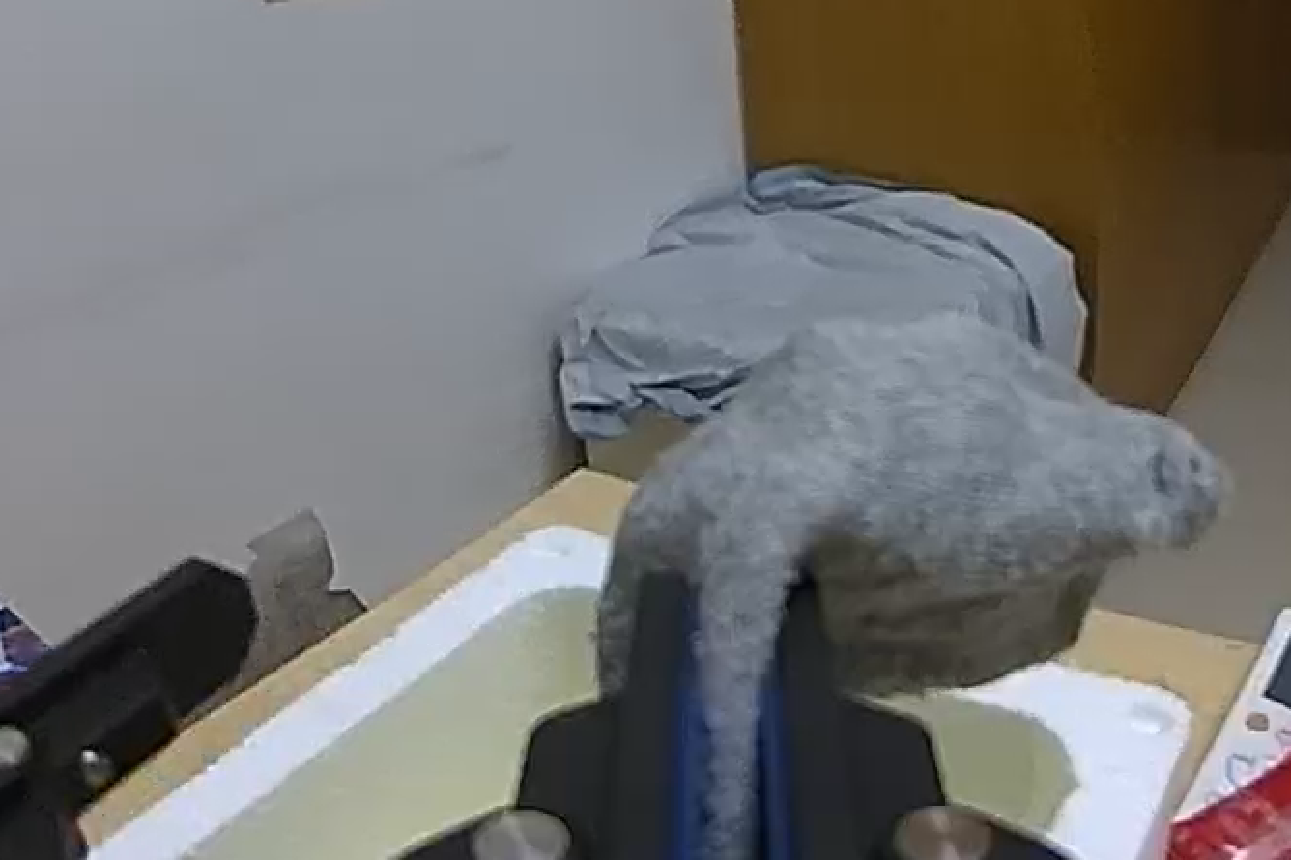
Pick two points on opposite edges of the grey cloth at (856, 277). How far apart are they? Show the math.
Physical size ≈ 69.0 cm
Opposite edges: (566, 321), (1061, 247)
Apparent size = sqrt((1061 - 566)^2 + (321 - 247)^2) = 501 px
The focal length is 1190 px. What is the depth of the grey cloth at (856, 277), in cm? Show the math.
Depth = focal length * physical size / apparent size = 1190 * 69.0 / 501 = 163.9 cm
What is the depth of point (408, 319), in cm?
140.0
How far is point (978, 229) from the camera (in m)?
1.63
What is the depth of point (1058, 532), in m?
0.14
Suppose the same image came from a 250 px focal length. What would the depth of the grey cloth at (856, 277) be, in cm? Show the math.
Depth = focal length * physical size / apparent size = 250 * 69.0 / 501 = 34.4 cm
